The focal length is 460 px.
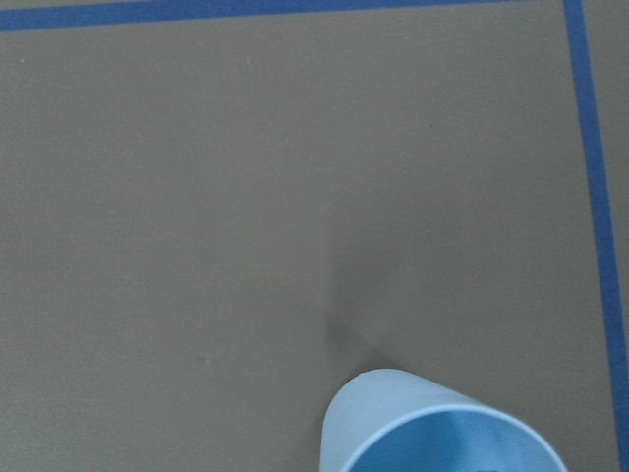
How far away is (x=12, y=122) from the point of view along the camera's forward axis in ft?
0.668

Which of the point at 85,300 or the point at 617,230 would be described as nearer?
the point at 85,300

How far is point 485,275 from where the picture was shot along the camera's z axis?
0.221 meters

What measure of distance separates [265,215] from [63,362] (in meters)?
0.112

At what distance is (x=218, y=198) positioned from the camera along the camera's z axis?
21.1cm

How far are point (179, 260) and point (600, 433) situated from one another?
0.727 ft

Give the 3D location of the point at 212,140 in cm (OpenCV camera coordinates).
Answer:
(-4.7, -4.5, 21.1)

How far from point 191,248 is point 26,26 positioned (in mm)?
125

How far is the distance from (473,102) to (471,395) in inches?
5.58

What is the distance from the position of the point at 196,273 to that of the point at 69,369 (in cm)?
7.0

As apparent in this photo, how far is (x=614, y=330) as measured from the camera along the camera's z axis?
226mm

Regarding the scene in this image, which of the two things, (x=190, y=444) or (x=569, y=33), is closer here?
(x=190, y=444)

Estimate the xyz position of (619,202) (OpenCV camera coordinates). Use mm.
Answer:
(153, -18, 228)

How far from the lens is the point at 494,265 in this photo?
0.222m

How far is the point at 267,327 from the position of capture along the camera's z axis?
0.212 m

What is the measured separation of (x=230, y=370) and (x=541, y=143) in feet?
0.609

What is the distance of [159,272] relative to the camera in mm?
208

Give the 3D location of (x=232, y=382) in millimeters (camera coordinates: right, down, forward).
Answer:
(-38, 66, 210)

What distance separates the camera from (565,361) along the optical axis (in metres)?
0.223

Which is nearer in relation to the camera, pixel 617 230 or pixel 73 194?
pixel 73 194

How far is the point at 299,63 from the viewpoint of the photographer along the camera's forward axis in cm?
21.5
